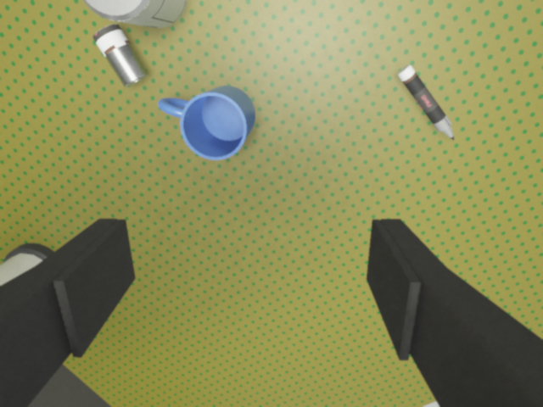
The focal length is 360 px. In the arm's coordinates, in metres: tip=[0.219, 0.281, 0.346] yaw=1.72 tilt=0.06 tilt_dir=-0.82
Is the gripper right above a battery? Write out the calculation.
Battery: pixel (120, 54)
Where the gripper would land: (285, 104)
Error right in the picture ≈ -0.186 m
Error up in the picture ≈ 0.059 m
Picture right, in the arm's axes = (cos(yaw), sin(yaw)) = (cos(1.72), sin(1.72)) = (-0.149, 0.989)
Picture up, in the arm's axes = (-sin(yaw), cos(yaw)) = (-0.989, -0.149)
Move = error right * picture right + error up * picture up = -0.186 * (-0.149, 0.989) + 0.059 * (-0.989, -0.149) = (-0.031, -0.193) m
New position = tip + move = (0.219, 0.281) + (-0.031, -0.193) = (0.188, 0.088) m
Distance to move = sqrt((-0.031)^2 + (-0.193)^2) = 0.195 m
Lined up (within 0.02 m)? 0.195 >= 0.02, so no
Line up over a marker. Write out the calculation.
Marker: pixel (426, 100)
Where the gripper would land: (285, 104)
Error right in the picture ≈ 0.164 m
Error up in the picture ≈ 0.006 m
Picture right, in the arm's axes = (cos(yaw), sin(yaw)) = (cos(1.72), sin(1.72)) = (-0.149, 0.989)
Picture up, in the arm's axes = (-sin(yaw), cos(yaw)) = (-0.989, -0.149)
Move = error right * picture right + error up * picture up = 0.164 * (-0.149, 0.989) + 0.006 * (-0.989, -0.149) = (-0.030, 0.161) m
New position = tip + move = (0.219, 0.281) + (-0.030, 0.161) = (0.189, 0.442) m
Distance to move = sqrt((-0.030)^2 + 0.161^2) = 0.164 m
Lined up before moving (within 0.02 m)? 0.164 >= 0.02, so no
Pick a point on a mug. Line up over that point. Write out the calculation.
Mug: pixel (214, 120)
Where the gripper would land: (285, 104)
Error right in the picture ≈ -0.091 m
Error up in the picture ≈ -0.020 m
Picture right, in the arm's axes = (cos(yaw), sin(yaw)) = (cos(1.72), sin(1.72)) = (-0.149, 0.989)
Picture up, in the arm's axes = (-sin(yaw), cos(yaw)) = (-0.989, -0.149)
Move = error right * picture right + error up * picture up = -0.091 * (-0.149, 0.989) + (-0.020) * (-0.989, -0.149) = (0.033, -0.087) m
New position = tip + move = (0.219, 0.281) + (0.033, -0.087) = (0.252, 0.194) m
Distance to move = sqrt(0.033^2 + (-0.087)^2) = 0.093 m
Lined up before moving (within 0.02 m)? 0.093 >= 0.02, so no
